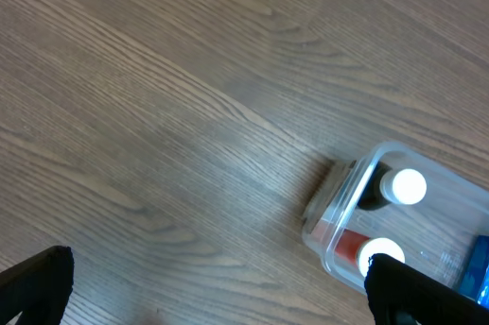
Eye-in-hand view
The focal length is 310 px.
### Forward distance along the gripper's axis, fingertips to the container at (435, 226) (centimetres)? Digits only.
22.7

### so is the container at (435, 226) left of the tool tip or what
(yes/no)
No

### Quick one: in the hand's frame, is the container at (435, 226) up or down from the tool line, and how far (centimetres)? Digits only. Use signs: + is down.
17.0

